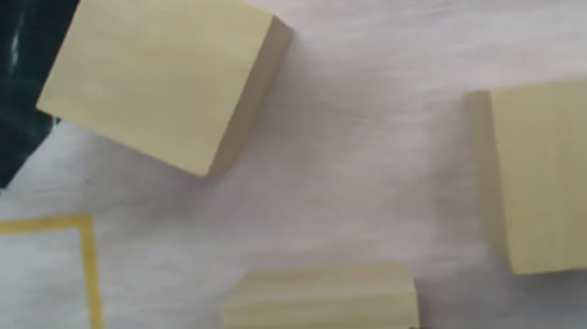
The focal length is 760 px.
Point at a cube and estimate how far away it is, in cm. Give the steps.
Position in the image: (323, 314)
Opposite edges: (222, 325), (417, 313)
Size in the image = sqrt((417 - 222)**2 + (325 - 313)**2) = 195 px
Physical size ~ 5.5 cm
Distance from the camera = focal length * physical size / size in the image = 760 * 5.5 / 195 = 21.4 cm
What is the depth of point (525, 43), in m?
0.30
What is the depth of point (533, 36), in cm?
29.7
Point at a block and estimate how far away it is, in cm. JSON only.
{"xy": [172, 51], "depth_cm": 24.8}
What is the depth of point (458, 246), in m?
0.30
